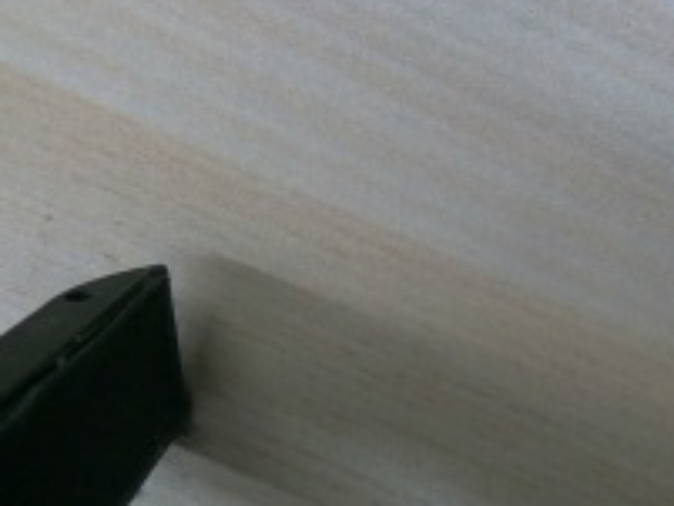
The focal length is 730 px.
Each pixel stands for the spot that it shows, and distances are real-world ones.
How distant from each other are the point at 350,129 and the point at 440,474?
0.048m

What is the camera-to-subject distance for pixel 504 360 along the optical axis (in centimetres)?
9.6

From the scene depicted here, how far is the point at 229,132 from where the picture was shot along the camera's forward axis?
0.336 ft

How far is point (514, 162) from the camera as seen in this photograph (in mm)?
95

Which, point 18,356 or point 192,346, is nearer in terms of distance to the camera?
point 18,356

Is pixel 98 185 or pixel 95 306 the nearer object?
pixel 95 306

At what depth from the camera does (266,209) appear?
0.102 meters

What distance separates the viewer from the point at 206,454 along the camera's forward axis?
4.11 inches

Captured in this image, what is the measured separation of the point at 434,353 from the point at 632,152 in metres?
0.038

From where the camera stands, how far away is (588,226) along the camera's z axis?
9.4 centimetres

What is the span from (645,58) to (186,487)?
85mm

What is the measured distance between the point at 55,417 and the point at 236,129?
4.7cm

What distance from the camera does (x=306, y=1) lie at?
10.0cm

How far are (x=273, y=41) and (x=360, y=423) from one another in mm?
53

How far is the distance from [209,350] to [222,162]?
0.026m

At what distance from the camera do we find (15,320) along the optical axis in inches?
4.32

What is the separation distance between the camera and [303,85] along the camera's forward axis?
100mm

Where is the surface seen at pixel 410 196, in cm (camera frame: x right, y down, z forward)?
(1.0, -0.8, 9.8)

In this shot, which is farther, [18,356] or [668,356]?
[668,356]

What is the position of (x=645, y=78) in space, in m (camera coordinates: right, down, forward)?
(0.041, -0.023, 0.092)

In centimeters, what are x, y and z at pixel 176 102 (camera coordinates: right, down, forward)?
(-2.1, -2.1, 10.4)
